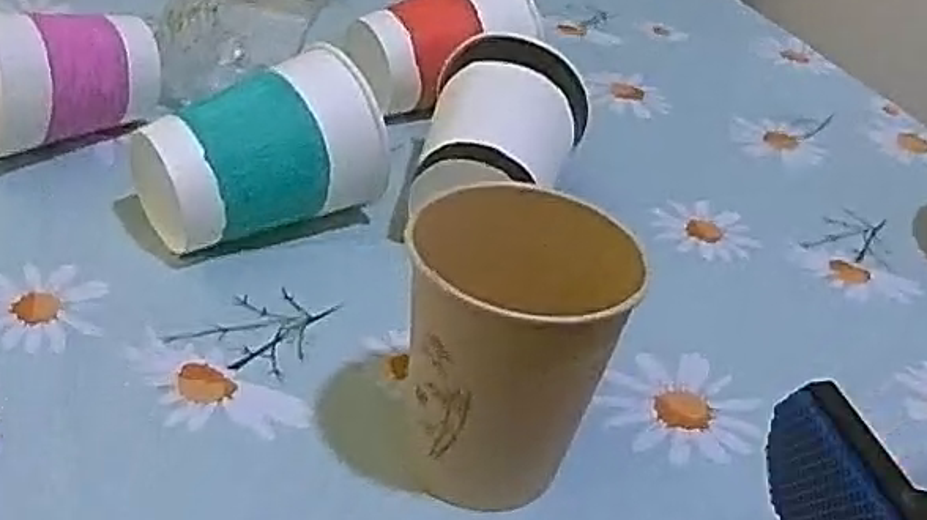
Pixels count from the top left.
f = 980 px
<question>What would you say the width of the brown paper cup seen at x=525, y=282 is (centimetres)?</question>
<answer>5.7 centimeters</answer>
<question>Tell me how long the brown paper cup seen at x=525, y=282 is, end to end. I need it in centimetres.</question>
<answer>10.0 centimeters</answer>
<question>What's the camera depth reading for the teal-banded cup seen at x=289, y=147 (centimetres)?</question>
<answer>38.5 centimeters</answer>
